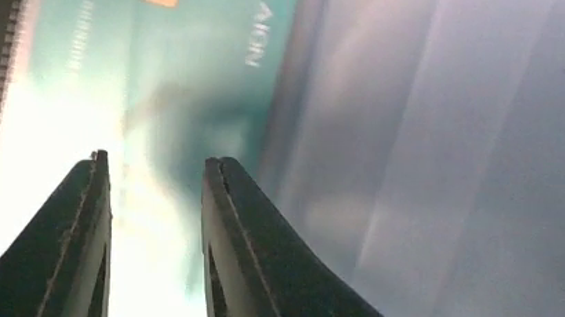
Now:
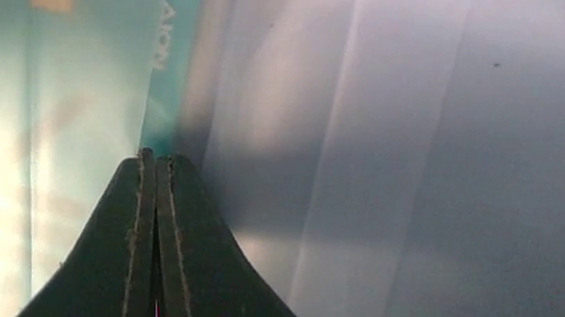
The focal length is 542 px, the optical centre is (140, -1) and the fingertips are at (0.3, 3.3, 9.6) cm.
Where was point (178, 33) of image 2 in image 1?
[274, 34]
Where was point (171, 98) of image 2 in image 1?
[263, 93]
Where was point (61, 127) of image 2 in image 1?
[160, 111]
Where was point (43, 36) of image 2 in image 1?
[148, 26]
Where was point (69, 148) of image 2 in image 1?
[167, 130]
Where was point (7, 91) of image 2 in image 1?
[113, 73]
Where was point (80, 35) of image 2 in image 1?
[182, 28]
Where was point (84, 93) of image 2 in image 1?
[183, 81]
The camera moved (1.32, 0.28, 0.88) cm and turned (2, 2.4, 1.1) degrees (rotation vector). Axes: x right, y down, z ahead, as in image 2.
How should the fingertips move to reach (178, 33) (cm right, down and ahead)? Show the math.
In image 1: (274, 34)
Lens distortion: small
With the camera's turn undone = (274, 34) rotated by (-2, -2.4, -1.1) degrees = (251, 50)
Shift in x = 251 - 178 = 73 px
Pixels from centre = 251 - 140 = 111 px
Depth = (focal length * move right - pixels from centre * move ahead) / shift = (542 * 1.32 - 111 * 0.88) / 73 = (715.44 - 97.68) / 73 = 617.76 / 73 = 8.5 cm
Right of the camera = (x - centre x) * depth / focal length = (178 - 140) * 8.5 / 542 = 0.6 cm
Down from the camera = (y - centre y) * depth / focal length = (33 - (-1)) * 8.5 / 542 = 0.5 cm
Offset = (right, down, depth) - fingertips = (0.6, 0.5, 8.5) - (0.3, 3.3, 9.6) = (0.3, -2.8, -1.1) cm
Between the fingers? no
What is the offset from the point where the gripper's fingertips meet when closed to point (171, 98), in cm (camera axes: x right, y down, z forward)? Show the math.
In image 1: (263, 93)
Lens distortion: small
With the camera's turn undone = (263, 93) rotated by (-2, -2.4, -1.1) degrees = (242, 110)
Shift in x = 242 - 171 = 71 px
Pixels from centre = 242 - 140 = 102 px
Depth = (focal length * move right - pixels from centre * move ahead) / shift = (542 * 1.32 - 102 * 0.88) / 71 = (715.44 - 89.76) / 71 = 625.68 / 71 = 8.8 cm
Right of the camera = (x - centre x) * depth / focal length = (171 - 140) * 8.8 / 542 = 0.5 cm
Down from the camera = (y - centre y) * depth / focal length = (98 - (-1)) * 8.8 / 542 = 1.6 cm
Offset = (right, down, depth) - fingertips = (0.5, 1.6, 8.8) - (0.3, 3.3, 9.6) = (0.2, -1.7, -0.8) cm
Between the fingers? no
